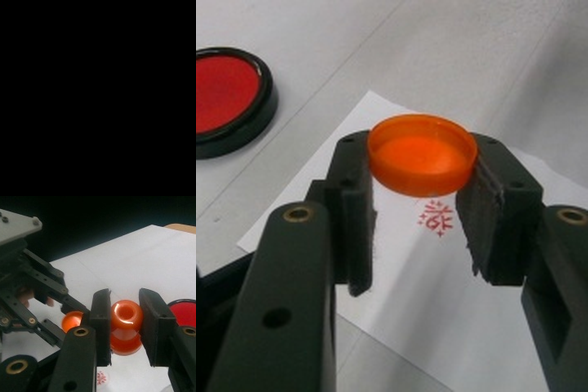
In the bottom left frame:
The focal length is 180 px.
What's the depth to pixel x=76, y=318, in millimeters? Maybe 176 millimeters.
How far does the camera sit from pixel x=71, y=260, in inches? About 19.3 inches.
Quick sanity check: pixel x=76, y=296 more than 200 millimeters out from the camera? yes
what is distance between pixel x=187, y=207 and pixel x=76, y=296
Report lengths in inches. 38.4 inches
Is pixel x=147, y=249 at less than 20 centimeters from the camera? no
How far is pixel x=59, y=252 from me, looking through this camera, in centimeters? Around 69.0 centimeters.
